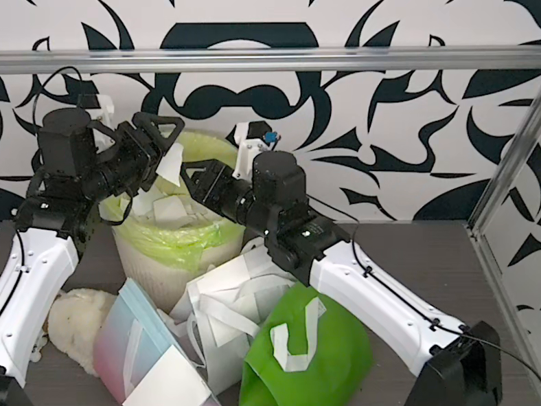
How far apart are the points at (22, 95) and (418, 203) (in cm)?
91.6
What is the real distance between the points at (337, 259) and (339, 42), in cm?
53.3
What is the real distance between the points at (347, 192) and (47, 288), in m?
0.866
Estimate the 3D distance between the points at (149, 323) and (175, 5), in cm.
55.3
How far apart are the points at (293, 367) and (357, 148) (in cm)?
59.0
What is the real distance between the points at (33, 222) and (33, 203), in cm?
3.0
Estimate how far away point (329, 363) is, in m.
0.843
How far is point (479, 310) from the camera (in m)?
1.125
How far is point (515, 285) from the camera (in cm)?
117.0
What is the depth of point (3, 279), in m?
0.546
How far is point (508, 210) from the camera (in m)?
1.180
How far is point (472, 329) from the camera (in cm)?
54.9
